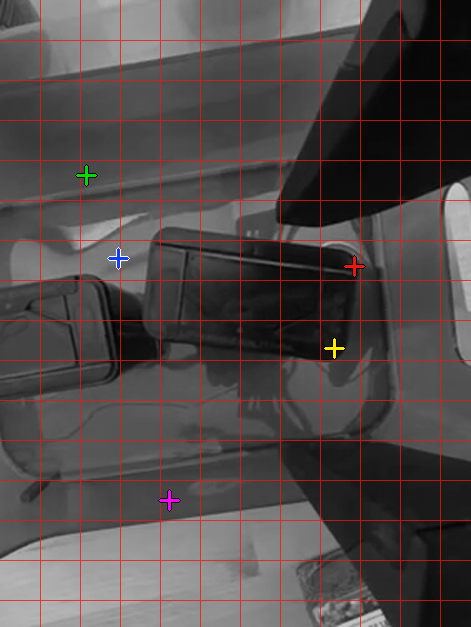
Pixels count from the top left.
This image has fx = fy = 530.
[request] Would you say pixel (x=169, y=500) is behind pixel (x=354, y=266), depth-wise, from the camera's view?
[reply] yes
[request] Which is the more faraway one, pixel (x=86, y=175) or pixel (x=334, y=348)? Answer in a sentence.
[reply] My answer is pixel (x=86, y=175).
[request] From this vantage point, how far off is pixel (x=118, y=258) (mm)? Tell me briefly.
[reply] 234mm, roughly.
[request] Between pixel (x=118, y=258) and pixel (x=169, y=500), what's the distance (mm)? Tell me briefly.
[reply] Roughly 110mm in a straight line.
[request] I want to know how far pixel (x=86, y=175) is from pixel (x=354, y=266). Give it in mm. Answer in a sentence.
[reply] The distance is about 138mm.
